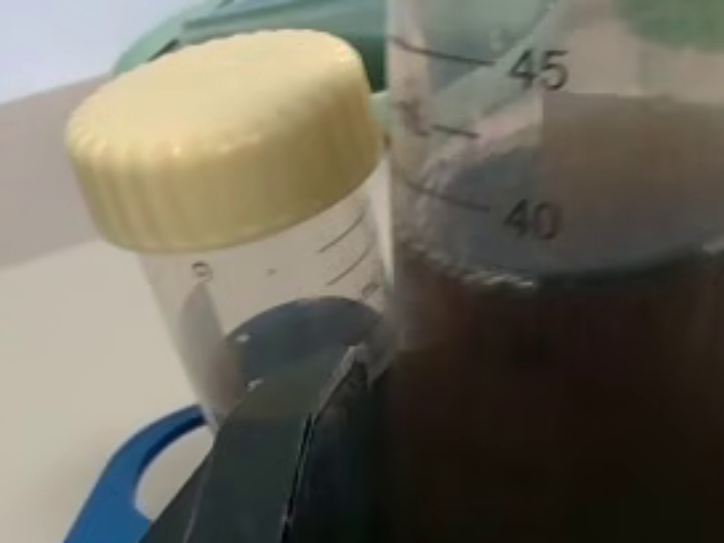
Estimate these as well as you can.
Could you tell me the width of the cream cap at pixel (238, 137)?
33 mm

distance camera the cream cap at pixel (238, 137)
111 mm

